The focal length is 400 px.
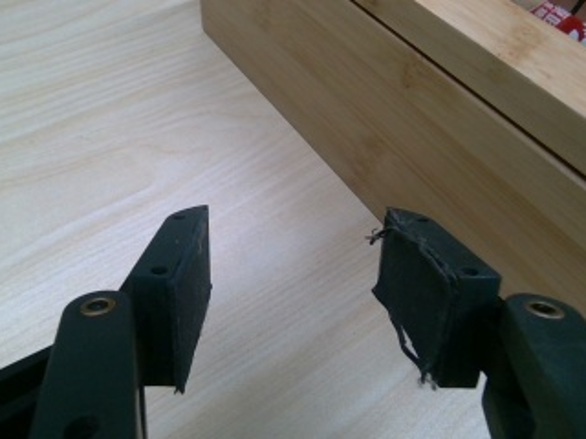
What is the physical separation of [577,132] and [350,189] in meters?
0.096

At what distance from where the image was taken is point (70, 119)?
0.620ft

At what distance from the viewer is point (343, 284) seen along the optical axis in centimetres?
15.8

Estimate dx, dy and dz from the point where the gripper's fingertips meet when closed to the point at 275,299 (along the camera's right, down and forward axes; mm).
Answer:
(-8, 23, 38)

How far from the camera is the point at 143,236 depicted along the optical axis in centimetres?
16.0

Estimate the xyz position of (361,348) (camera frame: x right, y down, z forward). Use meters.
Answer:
(0.025, 0.047, 0.146)

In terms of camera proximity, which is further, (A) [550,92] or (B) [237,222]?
(B) [237,222]

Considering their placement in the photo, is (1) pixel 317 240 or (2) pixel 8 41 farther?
(2) pixel 8 41

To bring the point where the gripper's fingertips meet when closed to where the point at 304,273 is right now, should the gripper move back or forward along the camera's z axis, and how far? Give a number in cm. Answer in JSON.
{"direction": "forward", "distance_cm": 4.5}

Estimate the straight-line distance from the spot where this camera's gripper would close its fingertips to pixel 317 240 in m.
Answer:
0.054

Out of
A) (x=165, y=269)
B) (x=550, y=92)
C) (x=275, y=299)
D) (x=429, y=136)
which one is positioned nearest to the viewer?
(x=165, y=269)

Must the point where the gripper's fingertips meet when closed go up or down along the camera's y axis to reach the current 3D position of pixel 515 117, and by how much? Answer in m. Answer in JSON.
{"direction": "up", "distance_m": 0.033}

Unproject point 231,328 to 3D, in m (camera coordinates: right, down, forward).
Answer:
(-0.023, 0.040, 0.144)

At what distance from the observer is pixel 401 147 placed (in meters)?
0.143

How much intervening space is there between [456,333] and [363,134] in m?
0.098

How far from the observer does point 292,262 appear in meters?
0.161

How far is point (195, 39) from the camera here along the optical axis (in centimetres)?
23.0

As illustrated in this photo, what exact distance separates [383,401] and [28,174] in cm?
17.4

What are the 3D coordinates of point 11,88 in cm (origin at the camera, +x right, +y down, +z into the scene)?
(-14.7, -6.9, 19.6)

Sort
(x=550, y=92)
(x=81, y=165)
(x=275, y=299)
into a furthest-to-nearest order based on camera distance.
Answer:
1. (x=81, y=165)
2. (x=275, y=299)
3. (x=550, y=92)

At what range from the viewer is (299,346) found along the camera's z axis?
144 millimetres

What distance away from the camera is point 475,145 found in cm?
11.8

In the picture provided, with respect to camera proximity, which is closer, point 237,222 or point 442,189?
point 442,189

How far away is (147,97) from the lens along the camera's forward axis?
201 millimetres

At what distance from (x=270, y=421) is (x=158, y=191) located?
0.104 meters

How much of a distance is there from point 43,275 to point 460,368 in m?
0.146

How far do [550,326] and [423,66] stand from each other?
0.269 ft
